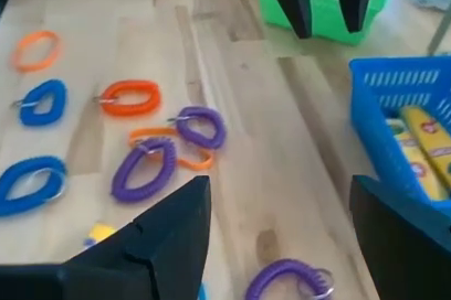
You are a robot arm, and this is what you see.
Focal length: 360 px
1. Give me the longest visible dimension of the purple coil at <129, 194>. Use cm. Use a full sentence.
Lengthwise, the purple coil at <129, 194> comes in at around 6.0 cm.
2. Find the distance between the blue basket at <434, 82> and the purple coil at <129, 194>. Use cm. Use a full sentence.
A straight line from the blue basket at <434, 82> to the purple coil at <129, 194> would be 29.5 cm long.
3. Between the blue basket at <434, 82> and the purple coil at <129, 194>, what's closest to the camera? Use a full sentence.
Comparing how far the blue basket at <434, 82> and the purple coil at <129, 194> are from the camera, the nearer is the purple coil.
